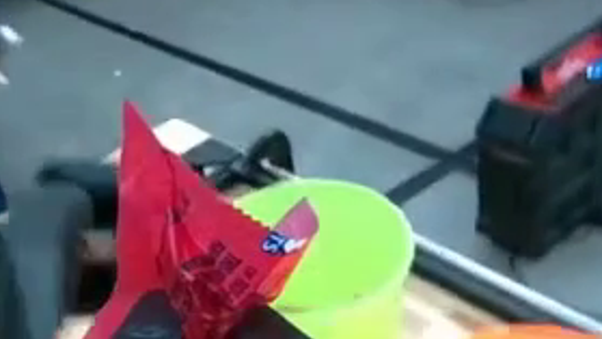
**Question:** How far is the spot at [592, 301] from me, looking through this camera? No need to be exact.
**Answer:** 178 cm

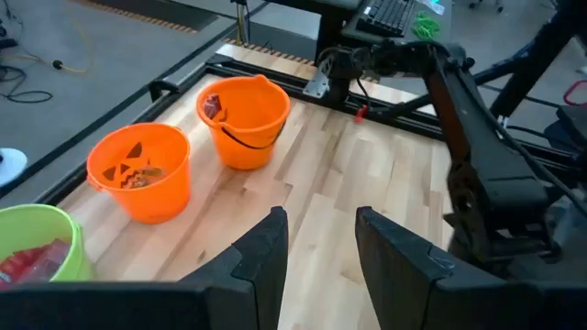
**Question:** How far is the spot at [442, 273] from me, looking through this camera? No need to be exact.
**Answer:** 6 cm

